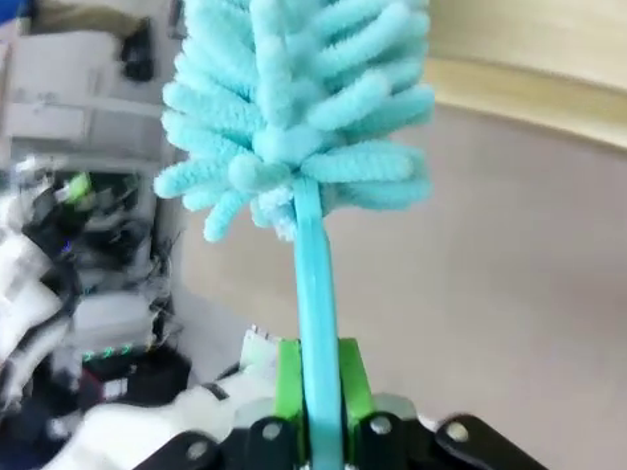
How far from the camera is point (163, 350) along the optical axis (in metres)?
2.28

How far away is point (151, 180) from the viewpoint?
7.205ft

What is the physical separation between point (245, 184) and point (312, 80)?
0.120 ft

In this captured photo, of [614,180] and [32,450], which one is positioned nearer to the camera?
[614,180]

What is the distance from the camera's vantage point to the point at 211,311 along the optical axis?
85.07 inches

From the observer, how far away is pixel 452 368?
0.56 metres

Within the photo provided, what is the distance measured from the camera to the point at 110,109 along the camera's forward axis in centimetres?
199.7

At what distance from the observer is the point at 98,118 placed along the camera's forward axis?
2745mm

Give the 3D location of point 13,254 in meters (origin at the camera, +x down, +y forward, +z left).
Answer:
(0.031, 0.674, 0.489)

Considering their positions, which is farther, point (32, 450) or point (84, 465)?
point (32, 450)

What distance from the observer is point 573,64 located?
175 millimetres

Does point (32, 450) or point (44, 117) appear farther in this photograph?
point (44, 117)

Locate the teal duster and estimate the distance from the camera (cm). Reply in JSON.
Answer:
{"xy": [297, 58], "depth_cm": 13.2}

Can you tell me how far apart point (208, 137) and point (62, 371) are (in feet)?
8.80

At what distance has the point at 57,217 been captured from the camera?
63.4 centimetres

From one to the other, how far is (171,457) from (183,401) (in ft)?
2.17

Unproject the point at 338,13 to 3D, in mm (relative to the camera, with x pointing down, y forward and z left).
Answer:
(-66, 133, -8)

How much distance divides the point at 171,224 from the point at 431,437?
2.31 m
